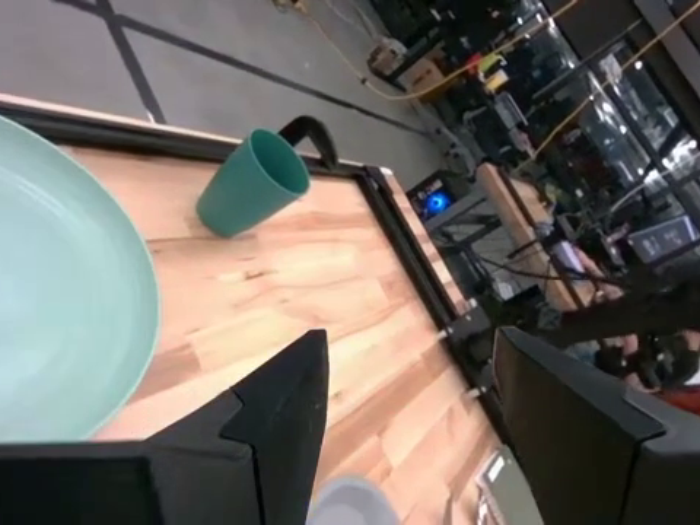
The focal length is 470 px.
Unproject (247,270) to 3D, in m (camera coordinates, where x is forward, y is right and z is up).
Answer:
(0.514, -0.110, -0.009)

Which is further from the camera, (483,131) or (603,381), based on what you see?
(483,131)

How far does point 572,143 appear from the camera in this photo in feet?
14.090

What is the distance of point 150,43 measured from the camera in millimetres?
2169

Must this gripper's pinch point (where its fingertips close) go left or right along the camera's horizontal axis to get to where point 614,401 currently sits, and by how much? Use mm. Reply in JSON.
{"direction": "right", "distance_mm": 25}

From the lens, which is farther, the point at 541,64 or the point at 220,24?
the point at 541,64

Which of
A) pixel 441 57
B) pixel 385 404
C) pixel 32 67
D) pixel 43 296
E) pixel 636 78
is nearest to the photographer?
pixel 43 296

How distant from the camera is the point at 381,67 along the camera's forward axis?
473.1 cm

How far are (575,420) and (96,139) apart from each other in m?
0.467

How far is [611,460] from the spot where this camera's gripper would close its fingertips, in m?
0.052

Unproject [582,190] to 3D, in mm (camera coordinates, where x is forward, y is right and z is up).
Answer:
(4314, 2170, 673)

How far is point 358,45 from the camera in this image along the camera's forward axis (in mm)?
4744

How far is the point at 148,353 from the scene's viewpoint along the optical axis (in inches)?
13.43

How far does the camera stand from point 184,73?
2246 mm

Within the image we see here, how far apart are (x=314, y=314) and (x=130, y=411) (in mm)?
254

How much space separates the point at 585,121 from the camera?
14.029 feet

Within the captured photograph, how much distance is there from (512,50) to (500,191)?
9.574 ft

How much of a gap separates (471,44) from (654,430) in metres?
4.811

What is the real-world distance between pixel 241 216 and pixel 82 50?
1.762 m

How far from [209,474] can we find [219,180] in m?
0.453

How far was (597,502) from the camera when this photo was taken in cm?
6.5

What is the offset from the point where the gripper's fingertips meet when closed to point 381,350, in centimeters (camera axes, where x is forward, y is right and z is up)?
(52.8, 2.9, -9.9)

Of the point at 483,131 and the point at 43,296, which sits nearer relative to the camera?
the point at 43,296

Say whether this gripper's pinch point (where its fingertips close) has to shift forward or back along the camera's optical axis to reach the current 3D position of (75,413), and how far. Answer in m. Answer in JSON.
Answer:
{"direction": "forward", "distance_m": 0.189}

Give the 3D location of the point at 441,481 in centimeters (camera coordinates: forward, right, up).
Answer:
(58.4, 11.5, -27.6)

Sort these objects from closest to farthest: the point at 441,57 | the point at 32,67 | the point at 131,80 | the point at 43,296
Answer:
the point at 43,296 → the point at 32,67 → the point at 131,80 → the point at 441,57

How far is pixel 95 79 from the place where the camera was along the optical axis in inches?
69.88
